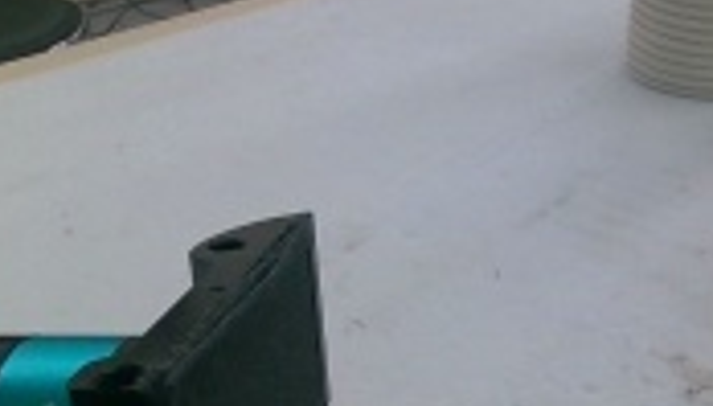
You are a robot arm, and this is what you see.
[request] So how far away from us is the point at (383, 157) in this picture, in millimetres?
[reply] 348 millimetres
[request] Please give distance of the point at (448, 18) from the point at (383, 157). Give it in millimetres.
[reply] 161 millimetres
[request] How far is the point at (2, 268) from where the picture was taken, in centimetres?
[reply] 29.8 centimetres
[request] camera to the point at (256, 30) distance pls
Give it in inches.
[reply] 18.8 inches
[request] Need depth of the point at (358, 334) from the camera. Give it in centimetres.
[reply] 25.4 centimetres
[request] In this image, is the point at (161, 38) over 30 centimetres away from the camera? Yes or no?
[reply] Yes
